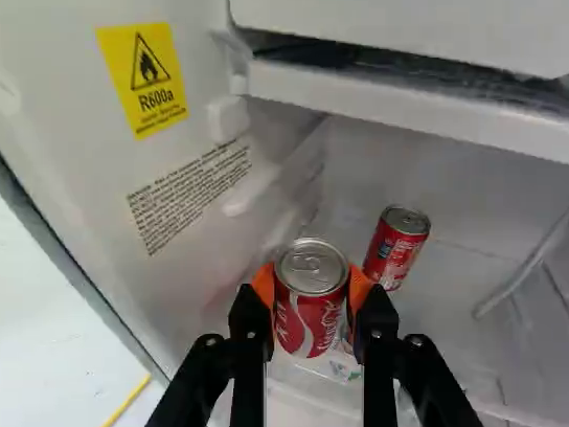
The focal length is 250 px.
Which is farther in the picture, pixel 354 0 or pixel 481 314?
pixel 481 314

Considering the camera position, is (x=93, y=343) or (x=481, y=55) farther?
(x=93, y=343)

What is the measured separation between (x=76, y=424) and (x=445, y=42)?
78.2 centimetres

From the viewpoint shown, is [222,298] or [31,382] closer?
[222,298]

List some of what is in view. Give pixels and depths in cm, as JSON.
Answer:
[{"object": "red can", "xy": [310, 324], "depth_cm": 17.9}, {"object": "yellow label", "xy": [144, 79], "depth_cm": 9.8}]

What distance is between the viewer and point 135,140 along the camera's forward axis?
3.98 inches

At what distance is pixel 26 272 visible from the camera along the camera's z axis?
2.605 ft

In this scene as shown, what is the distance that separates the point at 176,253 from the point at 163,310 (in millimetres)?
31

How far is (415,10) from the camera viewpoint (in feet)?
0.290

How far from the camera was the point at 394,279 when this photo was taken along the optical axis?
0.964ft

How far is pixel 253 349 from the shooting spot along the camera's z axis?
0.117m

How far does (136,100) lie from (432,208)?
0.421m

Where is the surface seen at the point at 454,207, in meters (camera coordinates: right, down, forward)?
(0.275, -0.010, 0.378)

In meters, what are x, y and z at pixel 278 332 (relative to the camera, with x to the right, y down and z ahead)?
(-0.005, 0.098, 0.200)

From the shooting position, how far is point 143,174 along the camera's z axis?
0.352ft

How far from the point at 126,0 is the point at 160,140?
4.4 centimetres

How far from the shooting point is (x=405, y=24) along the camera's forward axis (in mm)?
92

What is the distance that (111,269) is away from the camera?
0.104 metres
